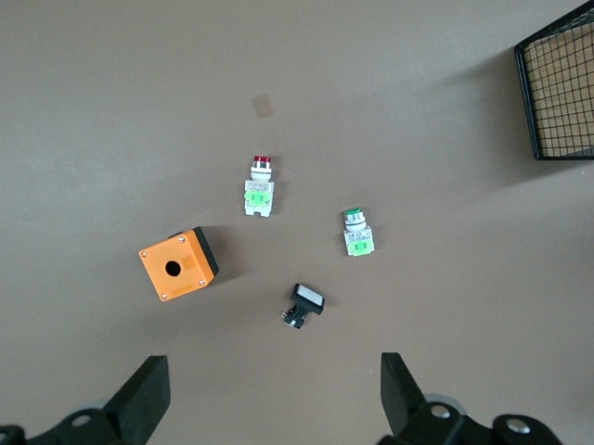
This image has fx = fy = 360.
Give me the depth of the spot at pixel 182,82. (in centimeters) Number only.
50

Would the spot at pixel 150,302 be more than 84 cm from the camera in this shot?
nope

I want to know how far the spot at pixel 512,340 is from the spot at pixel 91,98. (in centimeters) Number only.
71

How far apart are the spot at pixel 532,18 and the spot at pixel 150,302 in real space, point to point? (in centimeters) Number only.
67

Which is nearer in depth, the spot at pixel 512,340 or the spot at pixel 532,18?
spot at pixel 532,18

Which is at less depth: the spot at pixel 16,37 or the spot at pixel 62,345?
spot at pixel 16,37

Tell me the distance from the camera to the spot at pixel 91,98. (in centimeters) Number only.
50

